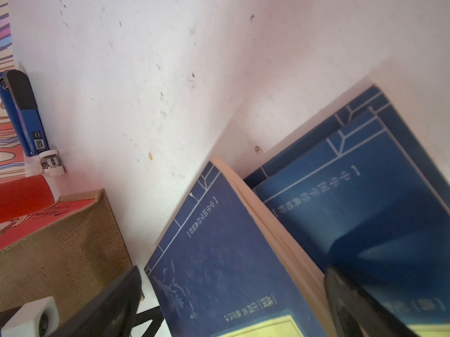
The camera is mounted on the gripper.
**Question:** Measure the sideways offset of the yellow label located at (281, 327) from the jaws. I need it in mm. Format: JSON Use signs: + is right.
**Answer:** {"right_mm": 27}

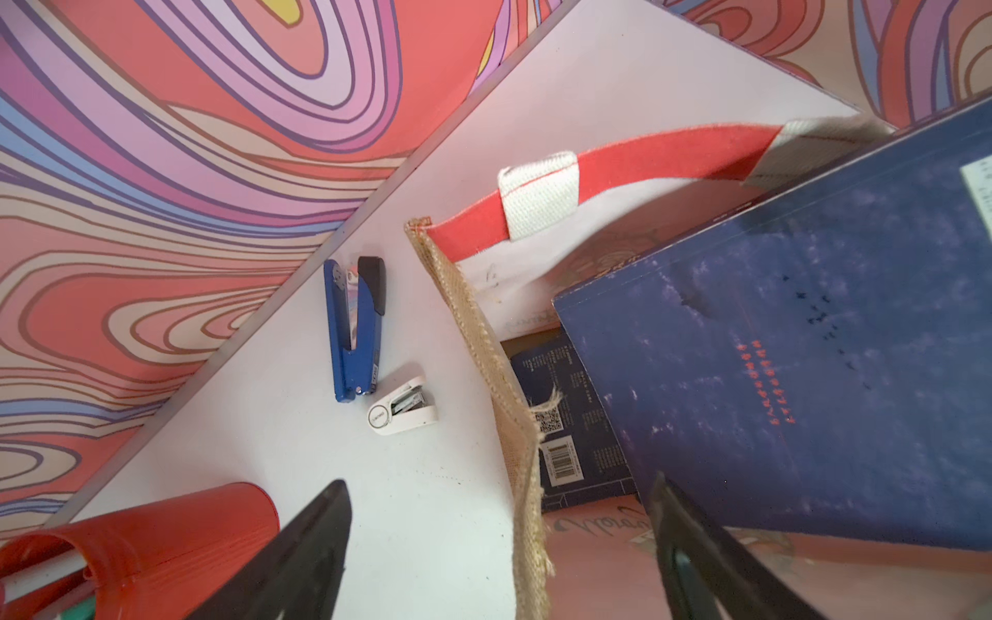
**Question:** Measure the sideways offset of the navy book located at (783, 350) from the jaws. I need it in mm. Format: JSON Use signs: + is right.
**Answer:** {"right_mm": 137}

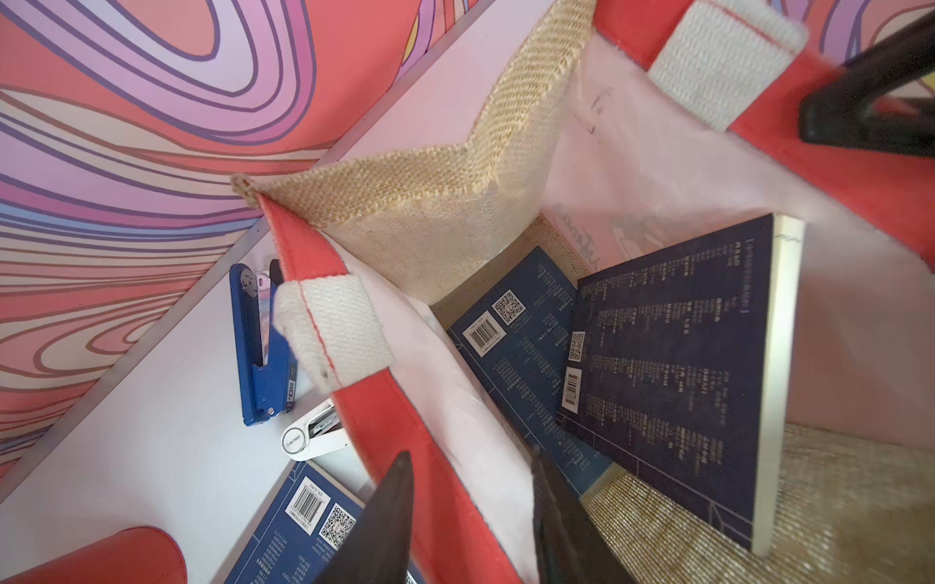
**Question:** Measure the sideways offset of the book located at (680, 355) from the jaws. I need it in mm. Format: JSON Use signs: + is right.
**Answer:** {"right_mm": 116}

